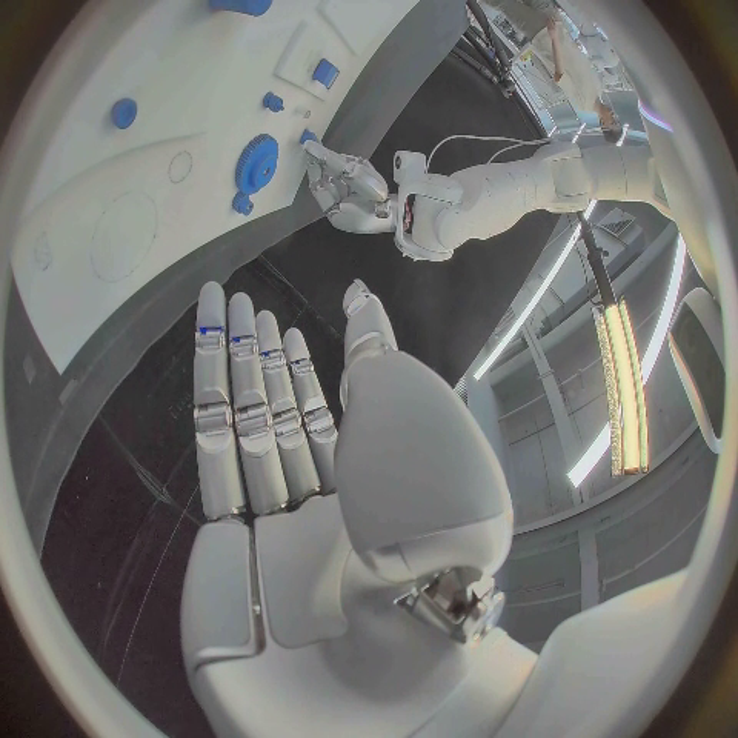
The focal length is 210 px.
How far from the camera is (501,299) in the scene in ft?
3.525

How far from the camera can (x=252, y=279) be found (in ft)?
2.293

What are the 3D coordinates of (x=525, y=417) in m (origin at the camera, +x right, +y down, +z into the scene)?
(1.998, 0.486, 2.047)

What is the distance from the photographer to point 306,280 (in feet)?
2.815

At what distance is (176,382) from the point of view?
517mm

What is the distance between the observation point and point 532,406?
6.611ft

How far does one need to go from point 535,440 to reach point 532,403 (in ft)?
1.280

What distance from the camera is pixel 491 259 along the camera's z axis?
0.967 m

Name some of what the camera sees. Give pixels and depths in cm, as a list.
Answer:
- blue gear (257, 160): 15.8 cm

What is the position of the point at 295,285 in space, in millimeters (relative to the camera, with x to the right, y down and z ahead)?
(-283, -286, 840)

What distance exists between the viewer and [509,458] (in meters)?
2.014

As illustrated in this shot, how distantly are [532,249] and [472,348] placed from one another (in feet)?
2.188

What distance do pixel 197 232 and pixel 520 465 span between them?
2772 millimetres

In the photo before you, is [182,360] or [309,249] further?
[309,249]

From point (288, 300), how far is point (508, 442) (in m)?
2.640

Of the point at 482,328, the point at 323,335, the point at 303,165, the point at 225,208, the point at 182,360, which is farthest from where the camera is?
the point at 482,328

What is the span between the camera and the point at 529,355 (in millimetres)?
2030

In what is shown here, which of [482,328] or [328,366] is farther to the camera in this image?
[482,328]
